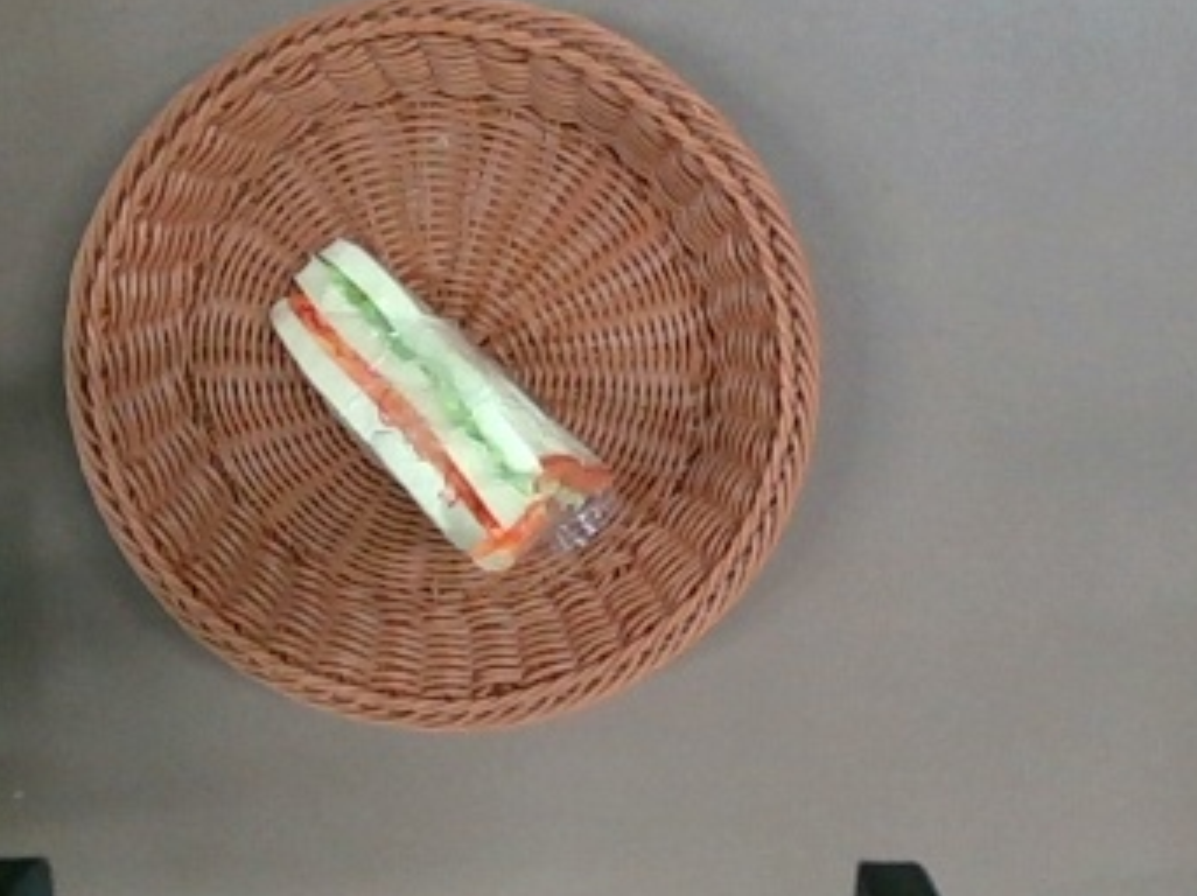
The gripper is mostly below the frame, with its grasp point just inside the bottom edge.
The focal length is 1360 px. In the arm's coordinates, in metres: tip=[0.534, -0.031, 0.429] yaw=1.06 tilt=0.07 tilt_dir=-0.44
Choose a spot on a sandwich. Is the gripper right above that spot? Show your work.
Sandwich: pixel (435, 411)
Spot straight below the gripper: (525, 339)
Error right in the picture ≈ -0.031 m
Error up in the picture ≈ -0.013 m
Picture right, in the arm's axes = (cos(yaw), sin(yaw)) = (cos(1.06), sin(1.06)) = (0.489, 0.872)
Picture up, in the arm's axes = (-sin(yaw), cos(yaw)) = (-0.872, 0.489)
Move = error right · picture right + error up · picture up = -0.031 · (0.489, 0.872) + (-0.013) · (-0.872, 0.489) = (-0.004, -0.033) m
Target = tip + move = (0.534, -0.031) + (-0.004, -0.033) = (0.530, -0.064) m
Length of the move = √((-0.004)² + (-0.033)²) = 0.033 m
Lined up (within 0.02 m)? 0.033 ≥ 0.02, so no
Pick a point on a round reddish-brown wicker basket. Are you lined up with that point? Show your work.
Round reddish-brown wicker basket: pixel (589, 183)
Spot straight below the gripper: (525, 339)
Error right in the picture ≈ 0.027 m
Error up in the picture ≈ 0.064 m
Picture right, in the arm's axes = (cos(yaw), sin(yaw)) = (cos(1.06), sin(1.06)) = (0.489, 0.872)
Picture up, in the arm's axes = (-sin(yaw), cos(yaw)) = (-0.872, 0.489)
Move = error right · picture right + error up · picture up = 0.027 · (0.489, 0.872) + 0.064 · (-0.872, 0.489) = (-0.043, 0.055) m
Target = tip + move = (0.534, -0.031) + (-0.043, 0.055) = (0.491, 0.024) m
Length of the move = √((-0.043)² + 0.055²) = 0.070 m
Lined up (within 0.02 m)? 0.070 ≥ 0.02, so no
